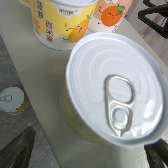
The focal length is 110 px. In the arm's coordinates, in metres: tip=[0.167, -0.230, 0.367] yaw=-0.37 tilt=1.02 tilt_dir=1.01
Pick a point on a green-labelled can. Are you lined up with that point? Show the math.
Green-labelled can: at (114, 92)
Going straight down, the gripper lands at: (87, 133)
Gap right in the picture ≈ 0.003 m
Gap up in the picture ≈ 0.019 m
Picture right, in the arm's axes = (cos(yaw), sin(yaw)) = (cos(-0.37), sin(-0.37)) = (0.932, -0.362)
Picture up, in the arm's axes = (-sin(yaw), cos(yaw)) = (0.362, 0.932)
Move = gap right × picture right + gap up × picture up = 0.003 × (0.932, -0.362) + 0.019 × (0.362, 0.932) = (0.010, 0.017) m
Goal = tip + move = (0.167, -0.230) + (0.010, 0.017) = (0.177, -0.213) m
Length of the move = √(0.010² + 0.017²) = 0.01972 m
Lined up (within 0.02 m)? 0.01972 < 0.02, so yes
